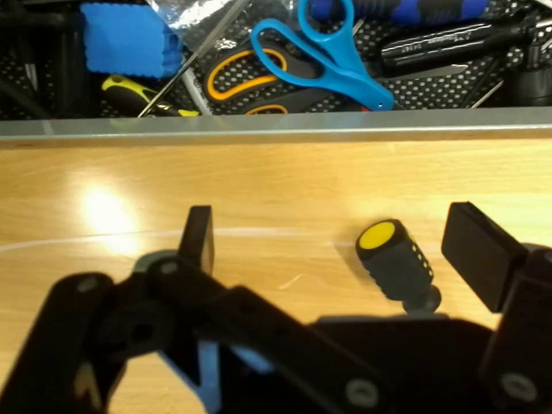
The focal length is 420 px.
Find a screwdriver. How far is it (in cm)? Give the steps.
Location: (396, 261)
Edges: (378, 285), (423, 253)
Span in the image = √((423 - 378)² + (285 - 253)²) = 55 px
True span ≈ 3.6 cm
Depth = focal length × true span / span in the image = 420 × 3.6 / 55 = 27.5 cm
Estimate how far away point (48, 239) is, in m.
0.296
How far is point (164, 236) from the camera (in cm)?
28.8
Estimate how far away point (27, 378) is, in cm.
7.5
